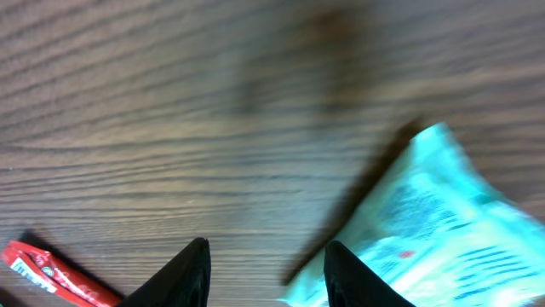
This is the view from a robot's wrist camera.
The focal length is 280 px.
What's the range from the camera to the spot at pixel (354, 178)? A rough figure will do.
13cm.
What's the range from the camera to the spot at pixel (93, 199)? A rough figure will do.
16cm.
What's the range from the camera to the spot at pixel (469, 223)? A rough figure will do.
12cm.
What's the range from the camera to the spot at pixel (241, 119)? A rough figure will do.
12cm.
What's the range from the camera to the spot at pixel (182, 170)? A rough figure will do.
14cm.
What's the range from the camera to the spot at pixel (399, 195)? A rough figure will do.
12cm.
